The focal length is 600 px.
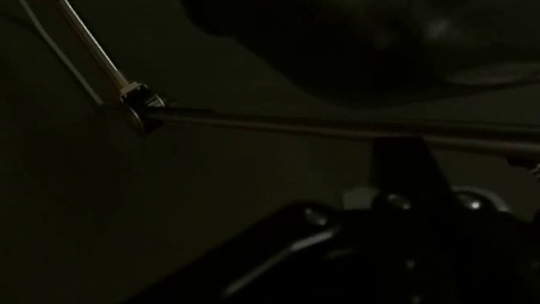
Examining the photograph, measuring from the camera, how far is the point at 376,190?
14.1 centimetres

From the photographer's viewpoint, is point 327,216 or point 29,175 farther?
point 29,175

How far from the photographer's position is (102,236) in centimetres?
81.8

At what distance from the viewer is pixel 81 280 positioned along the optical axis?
0.816 metres

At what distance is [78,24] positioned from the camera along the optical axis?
68.8 cm

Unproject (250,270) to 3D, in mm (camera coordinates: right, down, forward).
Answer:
(-3, 20, 104)

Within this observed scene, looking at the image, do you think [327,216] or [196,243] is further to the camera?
[196,243]

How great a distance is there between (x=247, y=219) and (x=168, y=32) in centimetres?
28.3

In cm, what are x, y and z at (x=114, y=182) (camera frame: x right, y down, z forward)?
(-21.0, 4.1, 82.0)

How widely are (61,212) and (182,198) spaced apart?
162 millimetres

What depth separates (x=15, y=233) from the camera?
0.816 metres

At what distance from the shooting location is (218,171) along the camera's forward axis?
832 mm

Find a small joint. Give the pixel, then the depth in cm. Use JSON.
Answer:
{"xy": [142, 106], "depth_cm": 64.8}

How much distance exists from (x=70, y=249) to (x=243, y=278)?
769 mm

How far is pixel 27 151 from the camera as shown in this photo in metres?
0.818

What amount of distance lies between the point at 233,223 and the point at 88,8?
0.363 metres

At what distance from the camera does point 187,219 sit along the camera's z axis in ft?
2.705
